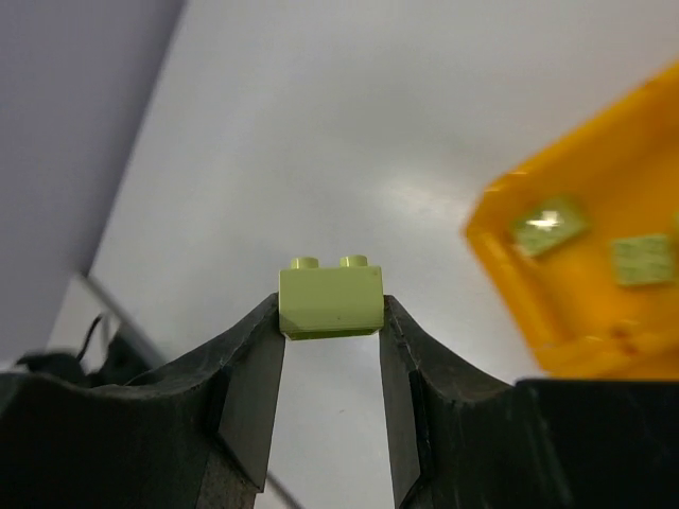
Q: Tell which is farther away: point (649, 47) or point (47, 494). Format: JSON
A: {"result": "point (649, 47)"}
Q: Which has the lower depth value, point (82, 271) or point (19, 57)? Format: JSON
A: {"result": "point (19, 57)"}
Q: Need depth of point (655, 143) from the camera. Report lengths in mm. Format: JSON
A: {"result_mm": 284}
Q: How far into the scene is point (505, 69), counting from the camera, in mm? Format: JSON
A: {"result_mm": 355}
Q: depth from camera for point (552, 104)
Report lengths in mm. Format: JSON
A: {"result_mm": 329}
